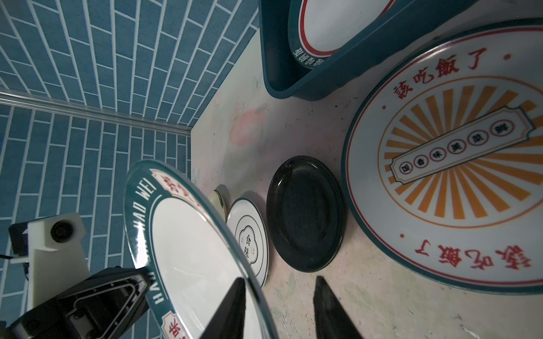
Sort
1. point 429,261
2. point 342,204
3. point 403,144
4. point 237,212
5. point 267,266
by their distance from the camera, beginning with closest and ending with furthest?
point 429,261 < point 403,144 < point 342,204 < point 267,266 < point 237,212

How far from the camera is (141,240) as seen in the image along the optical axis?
0.590 ft

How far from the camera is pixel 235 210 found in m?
0.43

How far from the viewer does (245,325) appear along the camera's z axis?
0.12 m

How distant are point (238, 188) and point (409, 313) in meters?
0.36

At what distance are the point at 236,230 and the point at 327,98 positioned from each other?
32.0 centimetres

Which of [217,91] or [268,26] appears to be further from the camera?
[217,91]

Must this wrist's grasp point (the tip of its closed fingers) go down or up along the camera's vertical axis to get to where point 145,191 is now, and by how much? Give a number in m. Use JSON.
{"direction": "up", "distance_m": 0.041}

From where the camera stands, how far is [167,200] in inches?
5.34

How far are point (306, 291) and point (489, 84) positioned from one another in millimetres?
283

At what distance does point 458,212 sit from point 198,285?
21.7 cm

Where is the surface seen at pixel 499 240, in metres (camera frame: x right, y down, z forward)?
(0.161, 0.042, 0.137)

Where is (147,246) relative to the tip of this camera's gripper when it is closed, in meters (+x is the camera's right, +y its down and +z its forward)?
(-0.120, 0.011, 0.085)

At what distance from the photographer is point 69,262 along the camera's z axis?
0.601 feet

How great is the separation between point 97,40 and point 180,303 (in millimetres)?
593

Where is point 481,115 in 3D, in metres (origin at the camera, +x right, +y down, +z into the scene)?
(0.160, -0.046, 0.149)

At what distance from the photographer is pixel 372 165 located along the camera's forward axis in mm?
210

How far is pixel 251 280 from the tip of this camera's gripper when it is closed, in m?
0.01

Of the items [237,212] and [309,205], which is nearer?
[309,205]

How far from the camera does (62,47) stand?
17.97 inches

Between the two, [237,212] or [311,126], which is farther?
[237,212]

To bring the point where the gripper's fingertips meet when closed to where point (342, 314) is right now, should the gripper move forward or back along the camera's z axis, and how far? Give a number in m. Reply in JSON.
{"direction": "back", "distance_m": 0.025}

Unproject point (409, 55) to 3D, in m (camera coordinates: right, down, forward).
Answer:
(0.134, -0.114, 0.190)

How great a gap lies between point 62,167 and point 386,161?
91.1 cm

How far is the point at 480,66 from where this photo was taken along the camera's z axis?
0.15 m

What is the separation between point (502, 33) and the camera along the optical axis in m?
0.13

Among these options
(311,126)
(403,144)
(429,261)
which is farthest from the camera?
(311,126)
